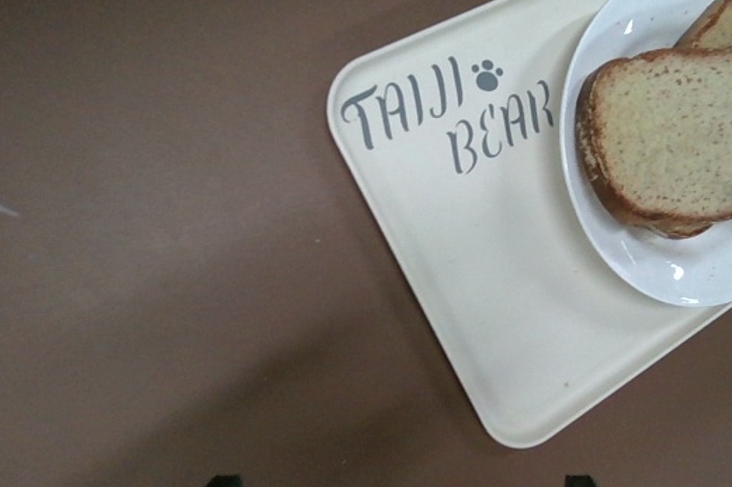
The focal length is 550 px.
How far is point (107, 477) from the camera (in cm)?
28.8
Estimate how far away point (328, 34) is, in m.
0.310
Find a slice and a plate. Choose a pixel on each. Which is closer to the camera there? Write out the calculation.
Slice: at (686, 135), depth ~ 32.2 cm
Plate: at (711, 268), depth ~ 40.1 cm
Compare the depths: 32.2 < 40.1
Answer: slice
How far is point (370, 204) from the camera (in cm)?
31.8
